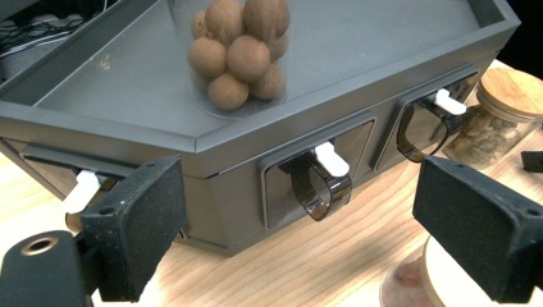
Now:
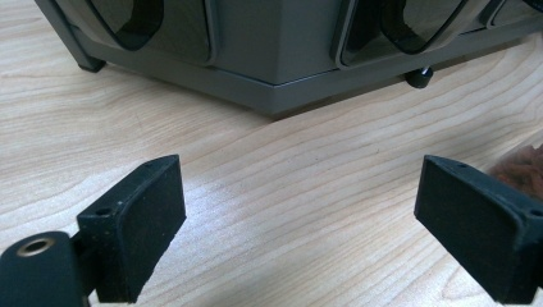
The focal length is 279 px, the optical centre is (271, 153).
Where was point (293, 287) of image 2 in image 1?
out of view
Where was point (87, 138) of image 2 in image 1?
out of view
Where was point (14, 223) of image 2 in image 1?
out of view
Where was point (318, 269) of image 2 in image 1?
out of view
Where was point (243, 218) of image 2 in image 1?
out of view
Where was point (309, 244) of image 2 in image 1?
out of view
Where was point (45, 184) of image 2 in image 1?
out of view
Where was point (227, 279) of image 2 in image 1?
out of view
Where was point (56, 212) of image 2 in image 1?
out of view
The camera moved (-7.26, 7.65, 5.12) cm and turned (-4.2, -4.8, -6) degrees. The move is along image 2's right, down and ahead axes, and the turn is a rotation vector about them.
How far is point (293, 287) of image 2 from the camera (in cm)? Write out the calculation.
Same point in image 1: out of view, so can't triangulate
Depth: about 14.1 cm
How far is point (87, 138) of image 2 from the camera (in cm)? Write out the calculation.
Same point in image 1: out of view, so can't triangulate
Depth: about 15.0 cm
